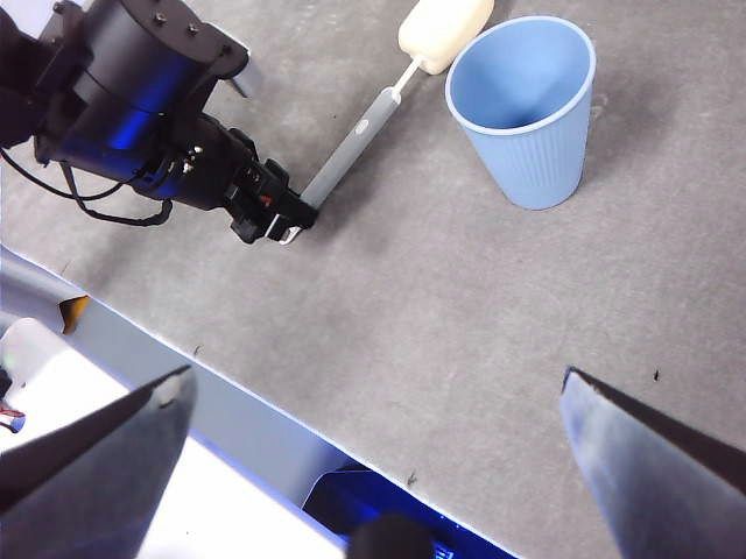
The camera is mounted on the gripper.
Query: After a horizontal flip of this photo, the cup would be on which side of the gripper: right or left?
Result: Left
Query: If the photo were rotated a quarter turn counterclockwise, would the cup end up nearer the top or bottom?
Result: Top
